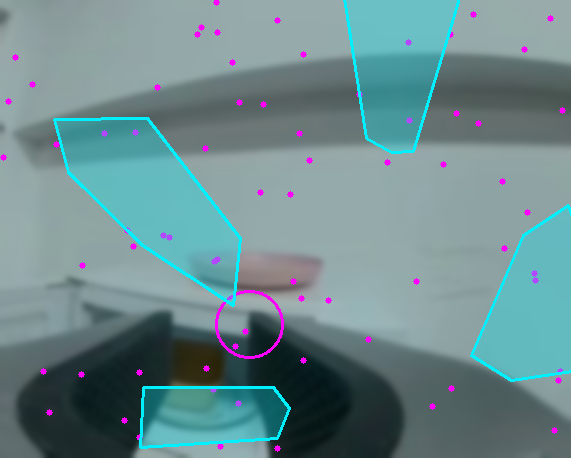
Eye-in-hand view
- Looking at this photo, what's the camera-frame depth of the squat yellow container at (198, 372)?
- roughly 19.0 inches
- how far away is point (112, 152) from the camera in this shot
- roughly 30.8 inches
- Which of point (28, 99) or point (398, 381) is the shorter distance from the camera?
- point (398, 381)
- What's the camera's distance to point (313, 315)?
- roughly 11.8 inches
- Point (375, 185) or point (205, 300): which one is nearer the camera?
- point (205, 300)
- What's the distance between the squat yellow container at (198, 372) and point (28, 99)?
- roughly 51.7 inches
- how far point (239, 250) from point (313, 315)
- roughly 17.5 inches
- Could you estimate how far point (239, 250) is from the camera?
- roughly 28.1 inches
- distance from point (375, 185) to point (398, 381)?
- roughly 25.6 inches
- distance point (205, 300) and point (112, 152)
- roughly 31.7 inches
